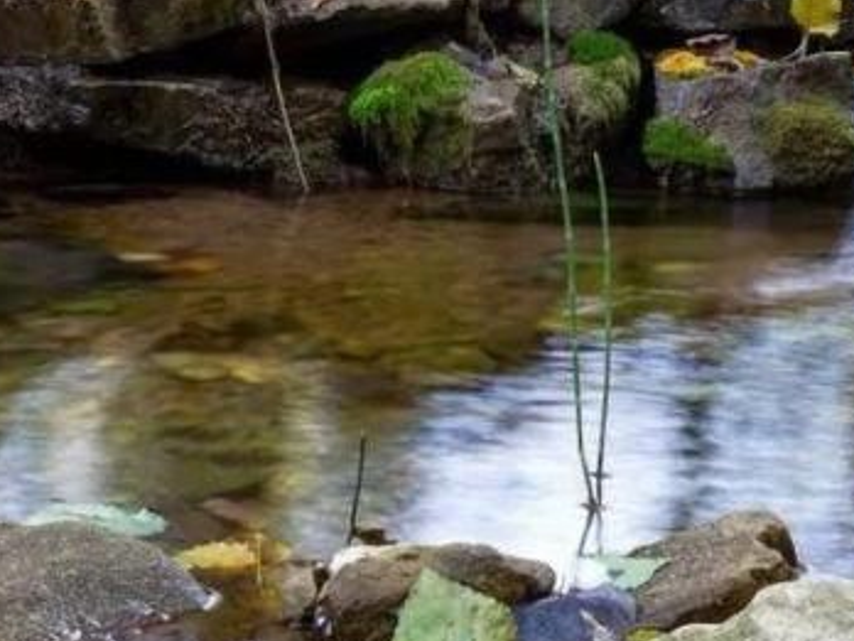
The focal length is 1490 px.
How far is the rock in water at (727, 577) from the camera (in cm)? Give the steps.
Opposite edges: (634, 601), (794, 543)
Actual size ≈ 22.9 cm
Apparent size = √((794 − 634)² + (601 − 543)²) = 170 px
Distance = focal length × actual size / apparent size = 1490 × 22.9 / 170 = 200.7 cm
